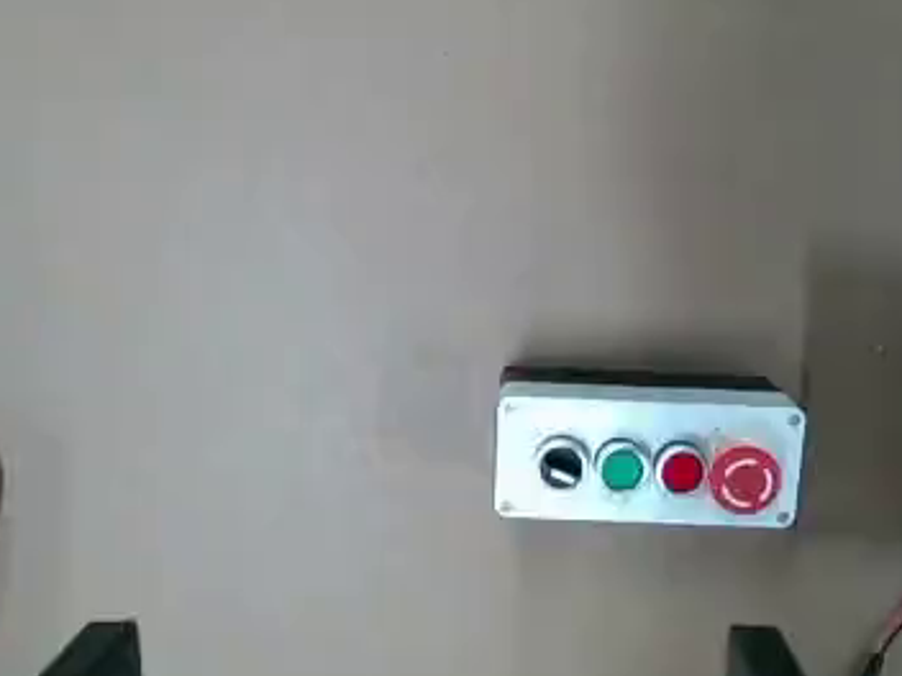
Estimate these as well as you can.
**Question:** Edge to edge, how wide is the small red button near (x=749, y=477)?
**Answer:** about 39 mm

**Question:** In this picture, how far from the camera is the control box near (x=595, y=446)?
**Answer:** about 551 mm

**Question:** the depth at the small red button near (x=749, y=477)?
**Answer:** about 539 mm

